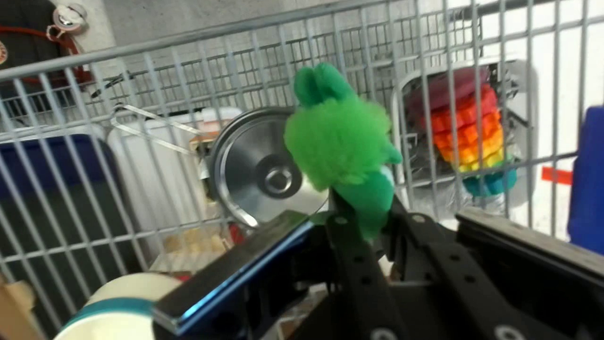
**Distance of the round steel lid near column 257, row 176 from the lens? (in cm) Digits only.**
27.0

**Distance of the spot at pixel column 500, row 324 from the lens? (in cm) Digits only.**
7.7

**Distance of the spot at pixel column 400, row 305 from the lens? (in cm) Digits only.**
8.3

